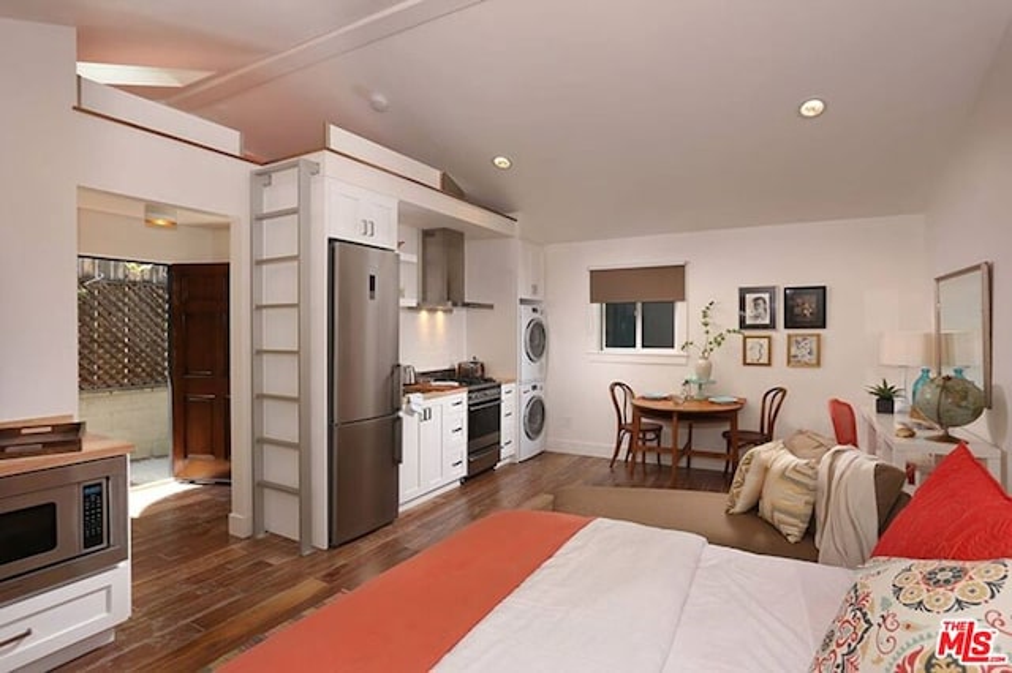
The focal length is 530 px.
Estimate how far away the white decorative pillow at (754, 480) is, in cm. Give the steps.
Edge pixels: (770, 441), (730, 514)
True span ≈ 40.4 cm
Span in the image = √((770 − 730)² + (514 − 441)²) = 83 px
Depth = focal length × true span ÷ span in the image = 530 × 40.4 ÷ 83 = 258.0 cm
